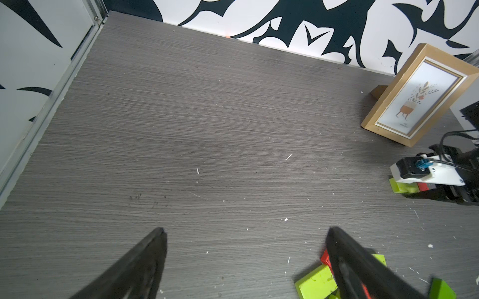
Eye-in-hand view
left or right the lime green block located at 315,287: right
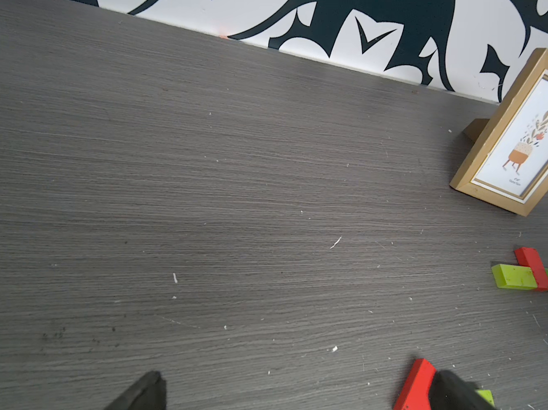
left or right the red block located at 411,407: right
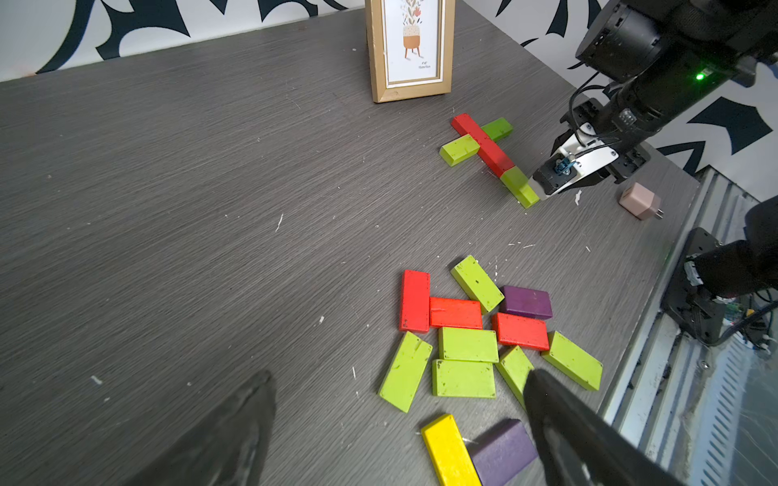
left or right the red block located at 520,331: right
